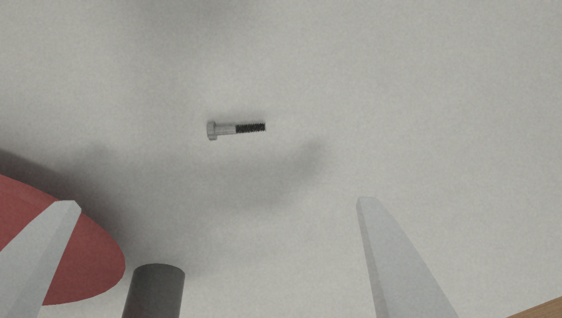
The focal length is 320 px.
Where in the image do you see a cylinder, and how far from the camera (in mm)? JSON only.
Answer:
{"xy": [155, 292], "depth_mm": 253}

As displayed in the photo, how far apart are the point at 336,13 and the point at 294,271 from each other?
9.44 inches

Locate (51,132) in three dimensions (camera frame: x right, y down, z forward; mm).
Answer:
(-117, -13, 161)

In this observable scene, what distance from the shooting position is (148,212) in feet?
0.709

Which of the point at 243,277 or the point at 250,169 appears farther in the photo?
the point at 243,277

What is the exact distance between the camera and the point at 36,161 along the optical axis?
0.573ft

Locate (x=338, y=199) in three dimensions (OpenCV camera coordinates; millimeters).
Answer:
(40, 28, 219)

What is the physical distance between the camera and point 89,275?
0.247m

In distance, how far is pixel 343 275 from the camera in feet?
1.025

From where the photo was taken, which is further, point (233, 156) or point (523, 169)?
point (523, 169)

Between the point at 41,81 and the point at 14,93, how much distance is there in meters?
0.015

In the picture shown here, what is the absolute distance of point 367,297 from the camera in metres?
0.362

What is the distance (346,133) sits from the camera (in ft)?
0.571

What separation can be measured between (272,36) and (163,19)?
0.142 feet

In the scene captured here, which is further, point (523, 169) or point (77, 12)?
point (523, 169)

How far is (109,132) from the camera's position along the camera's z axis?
16.3 centimetres

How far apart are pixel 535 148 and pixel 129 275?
0.325 m

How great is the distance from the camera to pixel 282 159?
18.6 cm

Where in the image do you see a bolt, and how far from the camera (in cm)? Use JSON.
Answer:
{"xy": [232, 129], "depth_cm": 15.8}
